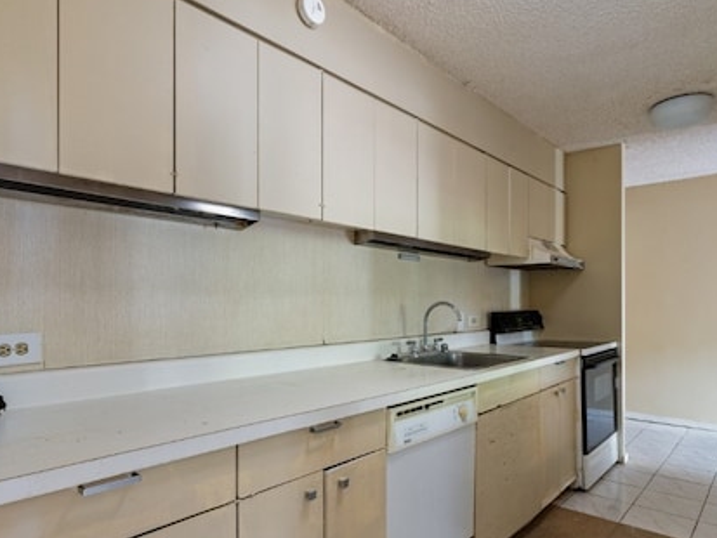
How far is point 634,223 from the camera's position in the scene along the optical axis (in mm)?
4720

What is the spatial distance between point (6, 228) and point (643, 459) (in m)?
4.17

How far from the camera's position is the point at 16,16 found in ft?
3.72

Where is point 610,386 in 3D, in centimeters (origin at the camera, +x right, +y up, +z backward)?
(184, -86, -328)

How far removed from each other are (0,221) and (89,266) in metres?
0.25

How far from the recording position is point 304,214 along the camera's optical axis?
69.5 inches

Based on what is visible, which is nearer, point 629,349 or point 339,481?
point 339,481

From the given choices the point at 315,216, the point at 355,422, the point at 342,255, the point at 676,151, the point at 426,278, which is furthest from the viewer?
the point at 676,151

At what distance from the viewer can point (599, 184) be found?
368 centimetres

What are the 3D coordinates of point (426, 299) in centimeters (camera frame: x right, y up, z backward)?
(41, -19, -278)

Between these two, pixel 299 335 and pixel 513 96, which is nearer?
pixel 299 335

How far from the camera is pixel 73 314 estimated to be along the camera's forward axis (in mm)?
1420

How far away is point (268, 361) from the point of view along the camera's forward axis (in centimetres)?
191

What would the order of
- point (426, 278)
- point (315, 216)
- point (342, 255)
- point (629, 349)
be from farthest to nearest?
1. point (629, 349)
2. point (426, 278)
3. point (342, 255)
4. point (315, 216)

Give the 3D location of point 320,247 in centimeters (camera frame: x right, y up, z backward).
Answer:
(-18, 10, -217)

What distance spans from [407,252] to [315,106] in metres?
1.08

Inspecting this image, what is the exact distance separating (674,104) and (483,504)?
259 cm

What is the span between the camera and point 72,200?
139 centimetres

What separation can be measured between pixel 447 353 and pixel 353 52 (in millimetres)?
1646

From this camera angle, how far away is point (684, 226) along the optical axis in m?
4.42

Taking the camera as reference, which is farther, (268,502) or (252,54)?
(252,54)

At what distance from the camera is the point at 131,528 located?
95cm

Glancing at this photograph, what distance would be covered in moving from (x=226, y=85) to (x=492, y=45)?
1.41 meters
